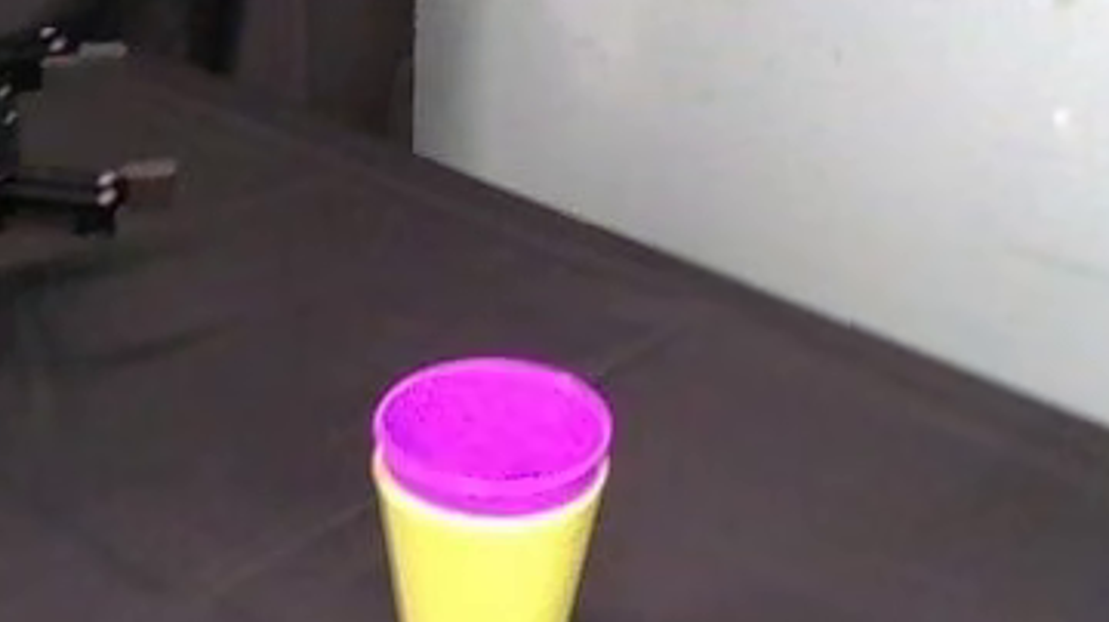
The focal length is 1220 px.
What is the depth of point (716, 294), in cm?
60.4
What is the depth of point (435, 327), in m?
0.568
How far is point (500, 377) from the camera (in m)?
0.353
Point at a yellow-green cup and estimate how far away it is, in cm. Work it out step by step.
Location: (494, 448)
Edge pixels: (387, 535), (586, 549)
Size in the image = sqrt((586 - 387)^2 + (549 - 535)^2) = 199 px
Actual size: about 5.4 cm
Distance from the camera = focal length * actual size / size in the image = 1220 * 5.4 / 199 = 33.1 cm
